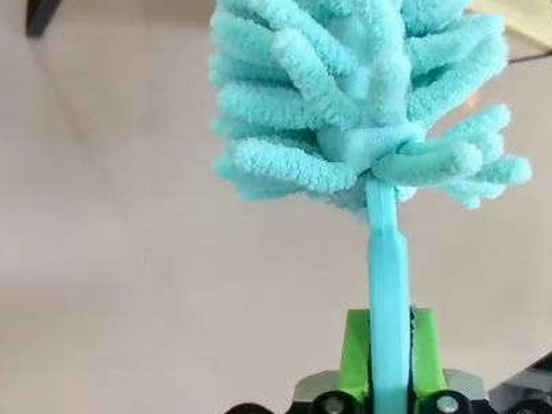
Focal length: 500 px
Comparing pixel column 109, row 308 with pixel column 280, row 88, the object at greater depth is pixel column 109, row 308.
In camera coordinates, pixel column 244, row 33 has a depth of 12.3 centimeters.
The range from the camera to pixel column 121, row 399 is 32.9 centimeters.
